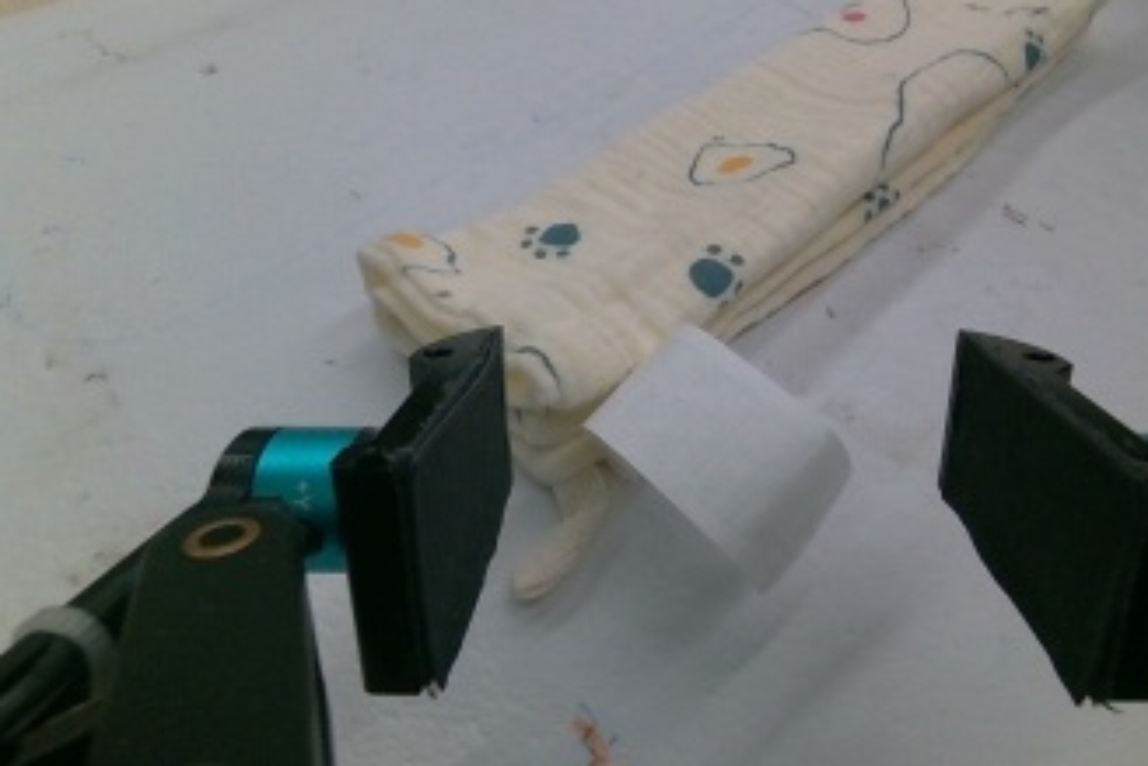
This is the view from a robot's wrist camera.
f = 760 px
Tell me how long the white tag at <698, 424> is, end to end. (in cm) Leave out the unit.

4.4

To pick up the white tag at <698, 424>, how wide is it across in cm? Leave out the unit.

2.9

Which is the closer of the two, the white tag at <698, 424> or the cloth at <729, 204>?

white tag

